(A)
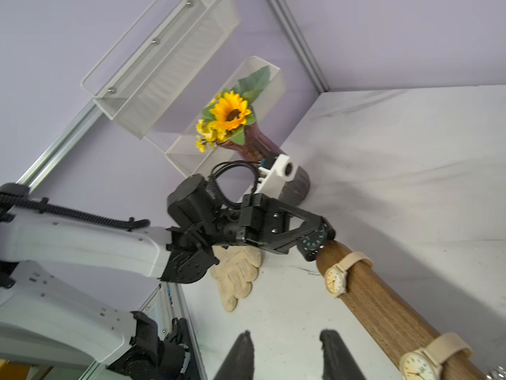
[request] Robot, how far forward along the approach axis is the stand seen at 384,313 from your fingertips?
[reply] 5 inches
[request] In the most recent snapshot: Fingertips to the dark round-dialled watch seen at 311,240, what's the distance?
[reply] 9 inches
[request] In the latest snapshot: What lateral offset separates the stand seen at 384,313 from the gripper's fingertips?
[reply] right by 4 inches
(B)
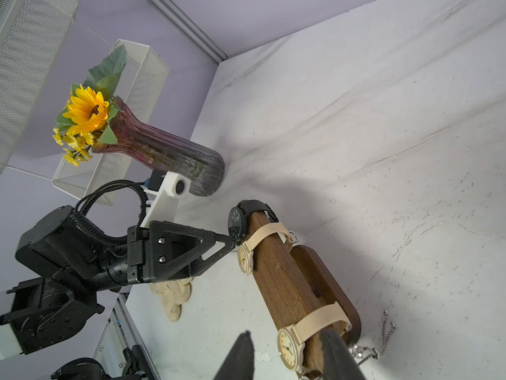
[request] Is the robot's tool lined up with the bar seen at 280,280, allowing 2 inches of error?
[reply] no
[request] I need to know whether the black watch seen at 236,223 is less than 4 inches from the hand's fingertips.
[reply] no
